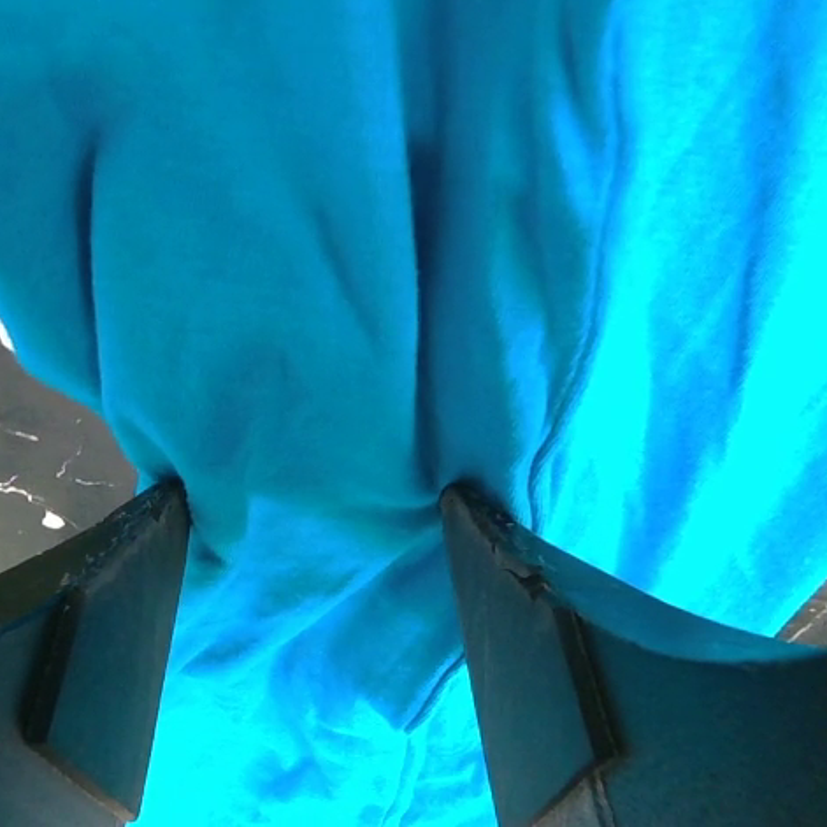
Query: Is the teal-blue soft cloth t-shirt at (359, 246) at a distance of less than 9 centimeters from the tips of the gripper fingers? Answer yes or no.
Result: yes
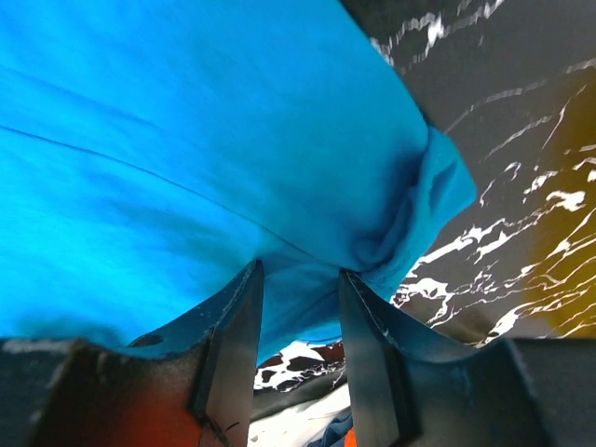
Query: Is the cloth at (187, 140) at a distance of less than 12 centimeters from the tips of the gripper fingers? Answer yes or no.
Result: yes
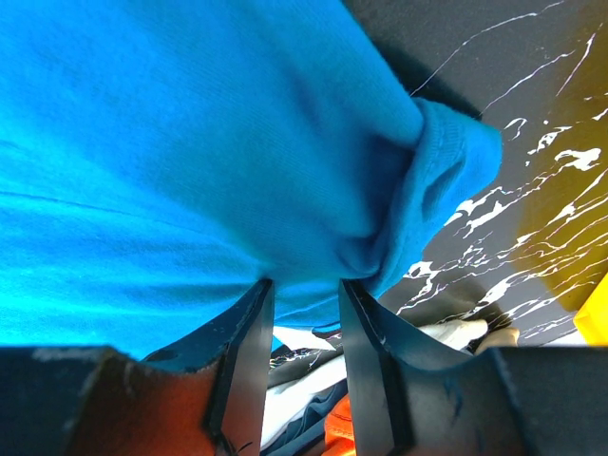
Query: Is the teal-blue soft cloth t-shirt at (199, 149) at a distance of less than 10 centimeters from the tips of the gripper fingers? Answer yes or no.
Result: yes
